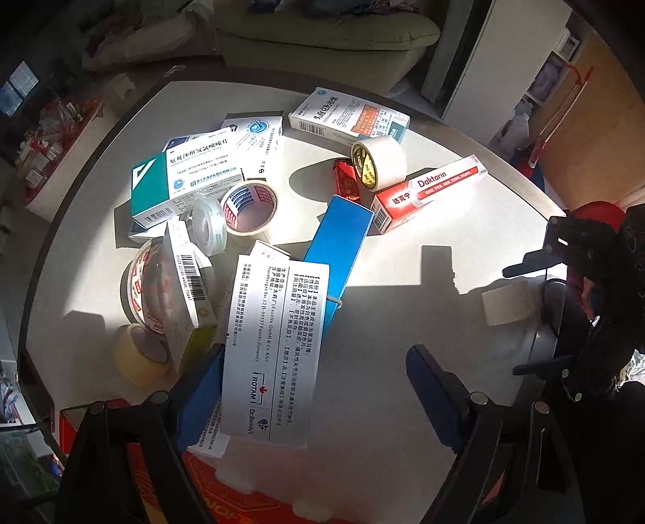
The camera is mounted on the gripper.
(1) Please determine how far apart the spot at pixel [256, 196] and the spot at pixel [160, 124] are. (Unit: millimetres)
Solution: Estimated: 255 millimetres.
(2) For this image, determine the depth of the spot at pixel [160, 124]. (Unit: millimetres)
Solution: It's 269 millimetres away.
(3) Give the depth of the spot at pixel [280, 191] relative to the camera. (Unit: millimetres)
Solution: The camera is 229 millimetres from the spot at pixel [280, 191].
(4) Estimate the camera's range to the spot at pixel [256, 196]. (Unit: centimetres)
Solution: Looks like 21 centimetres.
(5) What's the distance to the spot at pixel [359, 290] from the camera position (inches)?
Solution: Around 8 inches.
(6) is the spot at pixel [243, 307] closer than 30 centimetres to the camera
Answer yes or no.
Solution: Yes
